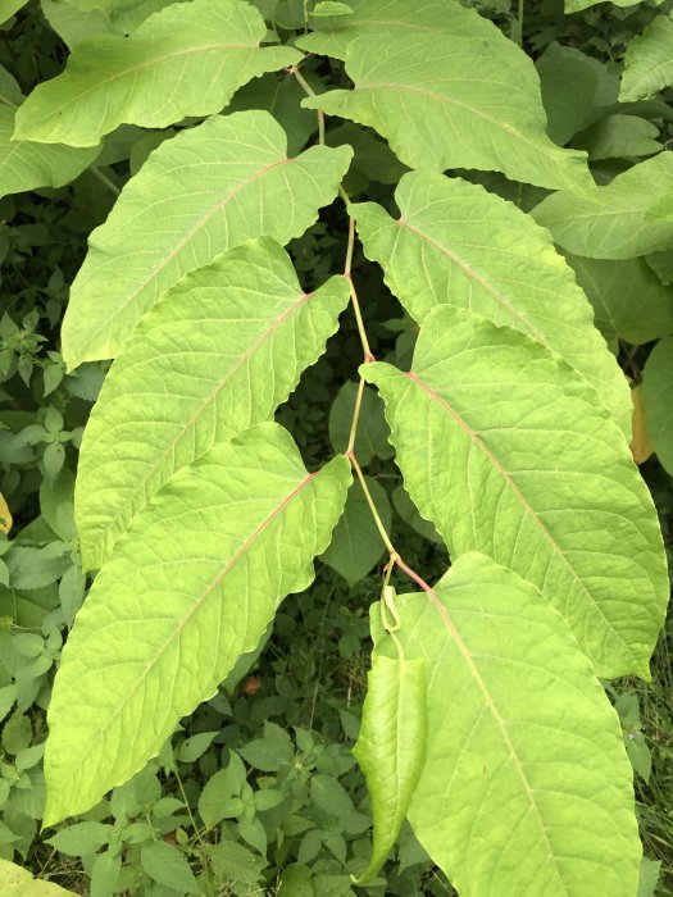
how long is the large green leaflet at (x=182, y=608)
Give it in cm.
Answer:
24.5 centimeters
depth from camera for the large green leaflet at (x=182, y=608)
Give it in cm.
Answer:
69.1 centimeters
